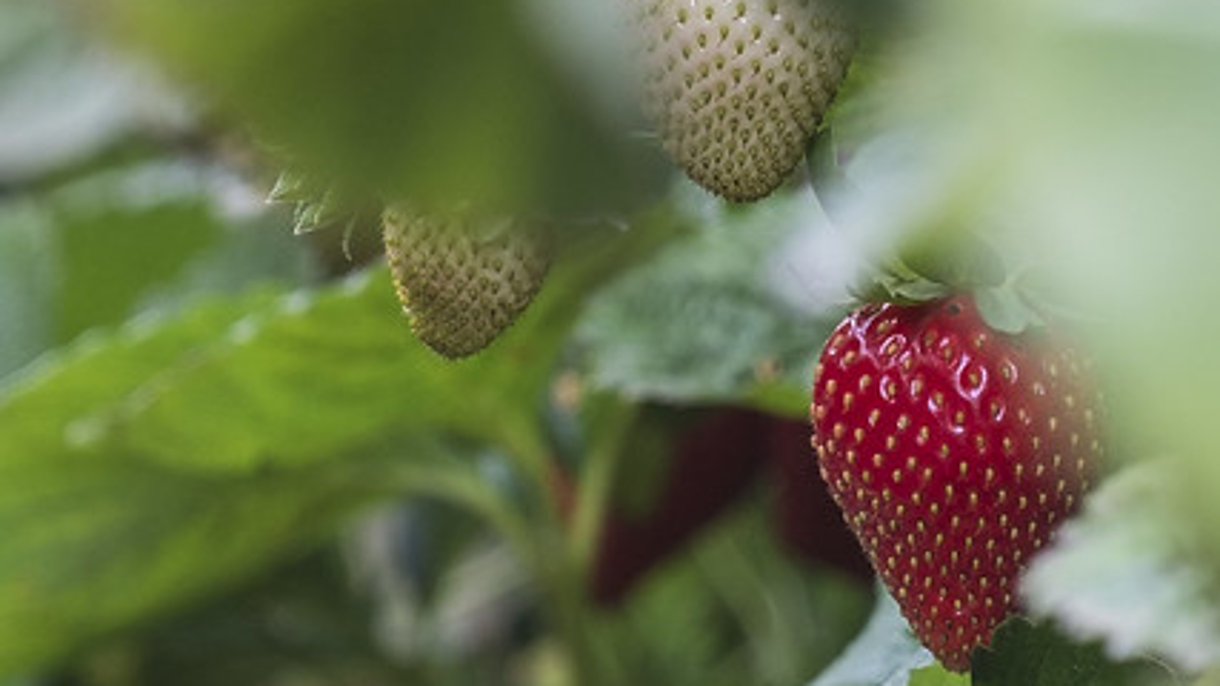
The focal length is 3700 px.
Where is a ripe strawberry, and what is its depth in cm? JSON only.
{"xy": [952, 458], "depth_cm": 43.0}
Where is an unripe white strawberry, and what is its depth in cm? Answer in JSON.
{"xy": [730, 58], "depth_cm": 38.8}
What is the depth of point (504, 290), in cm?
40.1
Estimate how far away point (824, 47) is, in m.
0.395
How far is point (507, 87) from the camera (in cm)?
28.1
